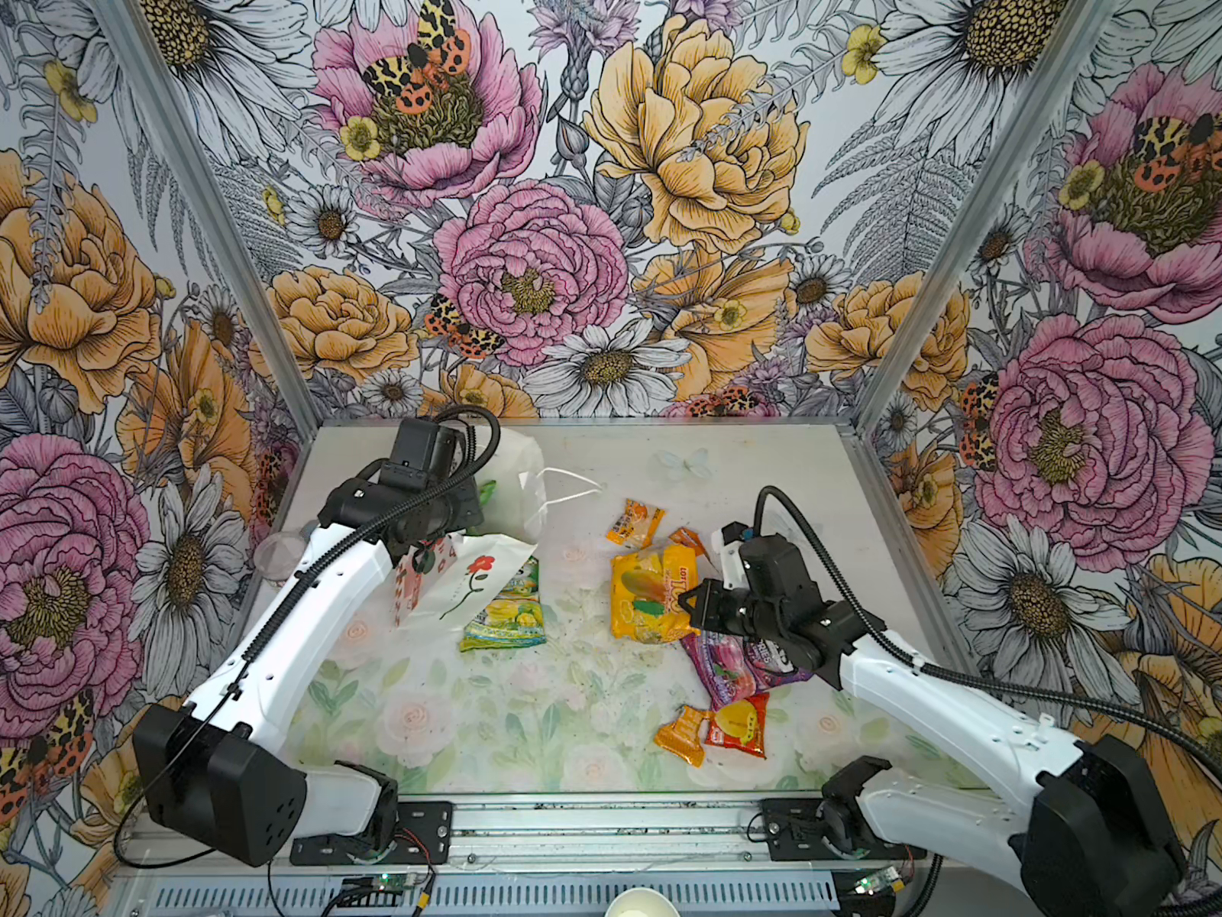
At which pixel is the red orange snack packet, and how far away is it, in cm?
(741, 723), 83.0 cm
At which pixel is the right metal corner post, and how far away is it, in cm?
(934, 276), 100.5 cm
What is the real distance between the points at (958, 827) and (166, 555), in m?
0.986
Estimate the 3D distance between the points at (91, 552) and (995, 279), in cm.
131.7
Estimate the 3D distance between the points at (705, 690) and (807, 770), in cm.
16.9
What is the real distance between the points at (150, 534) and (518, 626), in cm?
52.4
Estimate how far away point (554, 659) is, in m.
0.905
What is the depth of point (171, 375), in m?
0.818
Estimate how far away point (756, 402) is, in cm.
125.2
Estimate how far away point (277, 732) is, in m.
0.424
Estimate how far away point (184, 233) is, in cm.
84.8
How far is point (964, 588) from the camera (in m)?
0.986
